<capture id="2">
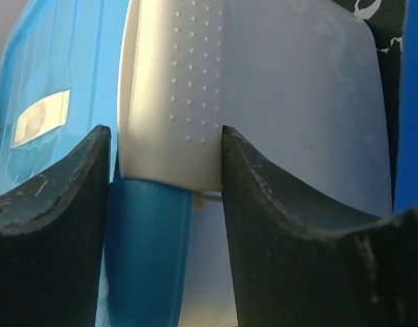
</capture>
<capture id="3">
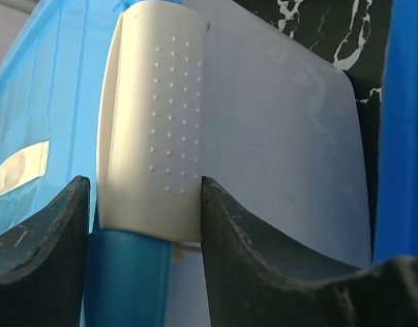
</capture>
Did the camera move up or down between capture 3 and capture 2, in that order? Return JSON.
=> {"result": "down"}
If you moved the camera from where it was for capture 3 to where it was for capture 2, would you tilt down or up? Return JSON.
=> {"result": "down"}
